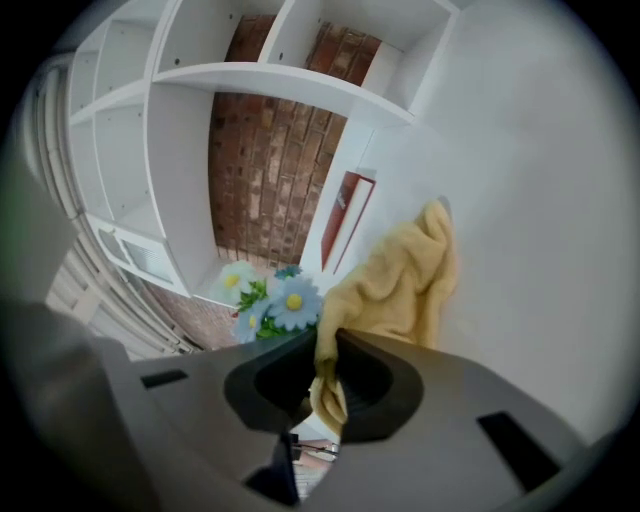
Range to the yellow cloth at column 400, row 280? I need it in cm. 12.0 centimetres
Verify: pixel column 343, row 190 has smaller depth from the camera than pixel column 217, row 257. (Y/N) Y
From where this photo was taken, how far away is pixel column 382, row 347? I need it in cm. 7.2 centimetres
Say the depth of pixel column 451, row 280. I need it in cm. 11.1 centimetres
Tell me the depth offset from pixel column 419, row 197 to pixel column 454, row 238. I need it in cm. -3.9 centimetres
